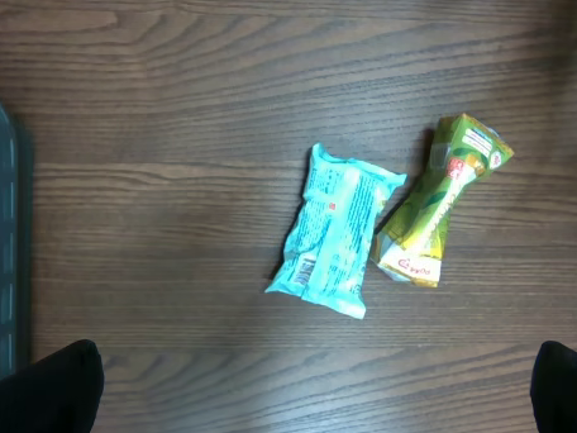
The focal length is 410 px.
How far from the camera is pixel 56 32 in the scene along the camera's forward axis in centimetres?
34.3

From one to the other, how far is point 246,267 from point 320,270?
67mm

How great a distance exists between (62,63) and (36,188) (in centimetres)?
10.4

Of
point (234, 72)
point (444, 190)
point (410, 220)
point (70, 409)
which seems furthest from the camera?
point (234, 72)

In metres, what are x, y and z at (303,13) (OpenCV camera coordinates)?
(0.013, -0.170, 0.344)

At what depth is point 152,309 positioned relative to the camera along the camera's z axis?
1.164ft

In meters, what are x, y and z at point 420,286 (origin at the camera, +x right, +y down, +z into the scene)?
(0.117, 0.062, 0.357)

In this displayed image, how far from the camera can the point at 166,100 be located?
34.6 cm

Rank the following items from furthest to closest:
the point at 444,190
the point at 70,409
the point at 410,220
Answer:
the point at 410,220 → the point at 444,190 → the point at 70,409

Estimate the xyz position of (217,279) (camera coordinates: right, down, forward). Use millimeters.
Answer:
(-60, 54, 354)

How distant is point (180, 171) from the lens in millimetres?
349

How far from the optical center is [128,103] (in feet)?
1.135

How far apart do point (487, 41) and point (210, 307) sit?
13.08 inches

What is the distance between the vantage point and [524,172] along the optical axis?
1.160 ft

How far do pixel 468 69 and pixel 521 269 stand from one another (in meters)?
0.184

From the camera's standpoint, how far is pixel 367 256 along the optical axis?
35.4 cm

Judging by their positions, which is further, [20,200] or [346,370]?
[346,370]

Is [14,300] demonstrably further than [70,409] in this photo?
Yes

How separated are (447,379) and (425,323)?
5.6 centimetres

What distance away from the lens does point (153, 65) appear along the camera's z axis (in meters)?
0.345

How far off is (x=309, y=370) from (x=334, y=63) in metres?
0.265

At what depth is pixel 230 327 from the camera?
35.7 centimetres

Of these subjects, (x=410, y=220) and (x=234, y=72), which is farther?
(x=234, y=72)
